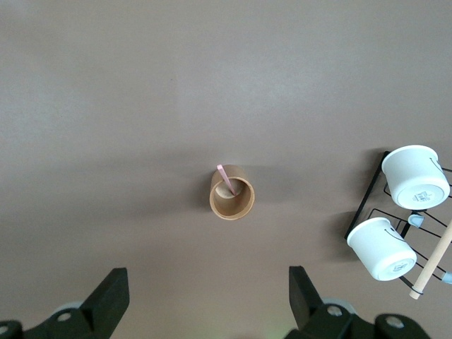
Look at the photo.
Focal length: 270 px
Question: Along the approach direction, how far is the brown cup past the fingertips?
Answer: Estimated 15.4 in.

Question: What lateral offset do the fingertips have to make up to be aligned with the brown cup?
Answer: Best guess: 0.7 in to the right.

